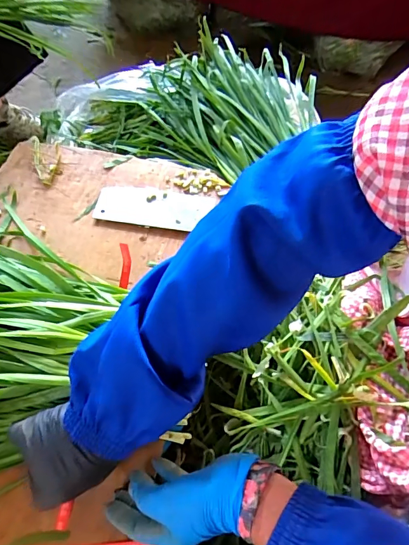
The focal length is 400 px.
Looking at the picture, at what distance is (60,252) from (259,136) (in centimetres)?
40.3

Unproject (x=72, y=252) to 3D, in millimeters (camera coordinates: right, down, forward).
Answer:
(-185, -27, 559)

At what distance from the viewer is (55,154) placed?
63.6cm

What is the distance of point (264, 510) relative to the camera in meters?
0.288

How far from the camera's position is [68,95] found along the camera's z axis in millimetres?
898

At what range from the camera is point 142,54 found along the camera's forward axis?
4.602 ft

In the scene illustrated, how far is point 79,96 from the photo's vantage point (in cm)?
90.5

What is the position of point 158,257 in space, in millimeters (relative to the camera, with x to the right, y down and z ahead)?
(-65, -20, 560)

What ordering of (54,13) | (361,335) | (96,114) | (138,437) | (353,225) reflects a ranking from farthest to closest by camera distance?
(96,114) > (54,13) > (361,335) > (138,437) > (353,225)

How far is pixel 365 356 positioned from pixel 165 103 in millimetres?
619

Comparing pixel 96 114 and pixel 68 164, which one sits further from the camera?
pixel 96 114

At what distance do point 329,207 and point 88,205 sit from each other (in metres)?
0.447

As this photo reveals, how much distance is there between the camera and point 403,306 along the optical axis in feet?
1.650

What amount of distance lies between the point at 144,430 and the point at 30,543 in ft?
0.616

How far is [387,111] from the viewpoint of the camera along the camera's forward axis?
21.8cm

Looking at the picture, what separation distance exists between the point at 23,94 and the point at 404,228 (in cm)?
121.8

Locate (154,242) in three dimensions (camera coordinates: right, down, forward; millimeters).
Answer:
(-73, -43, 573)

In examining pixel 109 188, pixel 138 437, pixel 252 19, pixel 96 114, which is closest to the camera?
pixel 138 437

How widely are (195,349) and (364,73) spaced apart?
120.8 cm

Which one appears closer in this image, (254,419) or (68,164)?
(254,419)

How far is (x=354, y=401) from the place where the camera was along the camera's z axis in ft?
1.544

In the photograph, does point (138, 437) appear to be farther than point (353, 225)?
Yes

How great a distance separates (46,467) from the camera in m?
0.339
